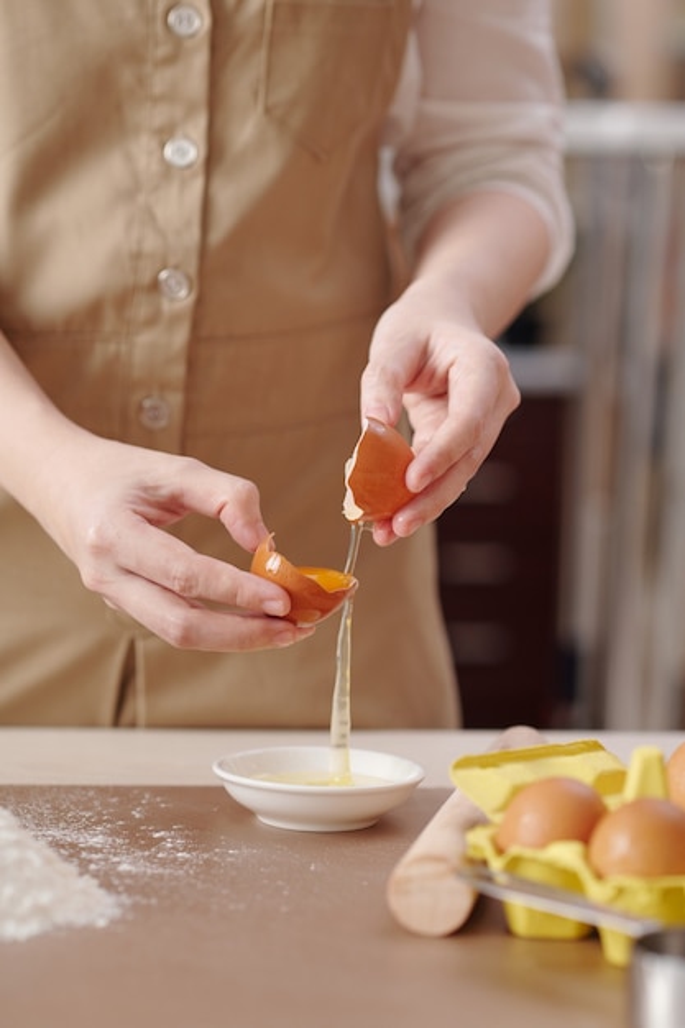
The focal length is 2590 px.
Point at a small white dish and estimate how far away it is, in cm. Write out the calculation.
Pixel: (314, 785)
Edges: (214, 772), (413, 790)
Span in pixels = sqrt((413 - 214)^2 + (790 - 772)^2) = 200 px
Physical span ≈ 10.3 cm
Depth = focal length * physical span / span in pixels = 2590 * 10.3 / 200 = 133.4 cm
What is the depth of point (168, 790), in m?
1.424
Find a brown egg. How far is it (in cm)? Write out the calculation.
Pixel: (549, 813)
Edges: (496, 831), (602, 798)
Span in pixels = sqrt((602 - 496)^2 + (831 - 798)^2) = 111 px
Physical span ≈ 5.0 cm
Depth = focal length * physical span / span in pixels = 2590 * 5.0 / 111 = 116.7 cm
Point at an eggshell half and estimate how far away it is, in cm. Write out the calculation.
Pixel: (303, 583)
Edges: (253, 555), (340, 605)
Span in pixels = sqrt((340 - 253)^2 + (605 - 555)^2) = 100 px
Physical span ≈ 5.2 cm
Depth = focal length * physical span / span in pixels = 2590 * 5.2 / 100 = 134.7 cm
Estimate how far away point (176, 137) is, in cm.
157.1
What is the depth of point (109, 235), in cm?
157.2
